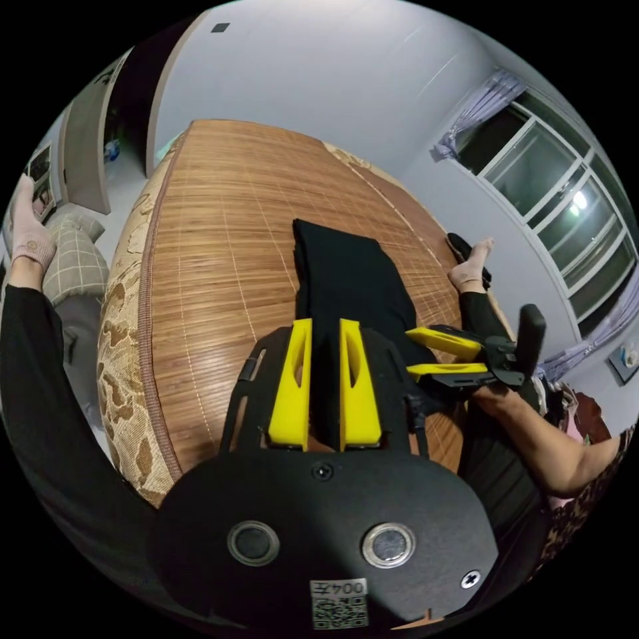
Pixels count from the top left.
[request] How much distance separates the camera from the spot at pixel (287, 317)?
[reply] About 0.237 m from the camera.
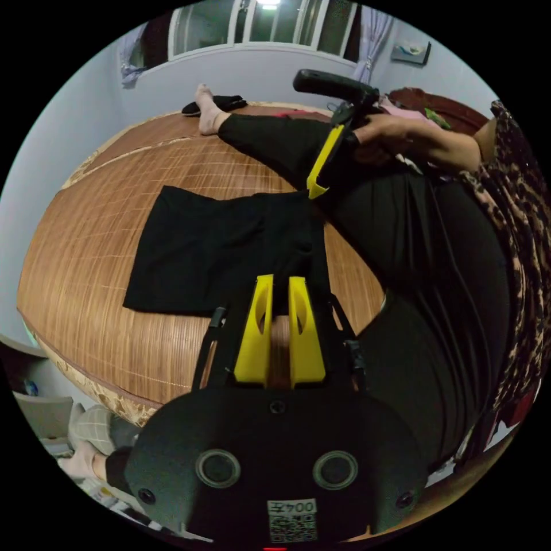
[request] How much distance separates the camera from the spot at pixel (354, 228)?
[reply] About 0.322 m from the camera.
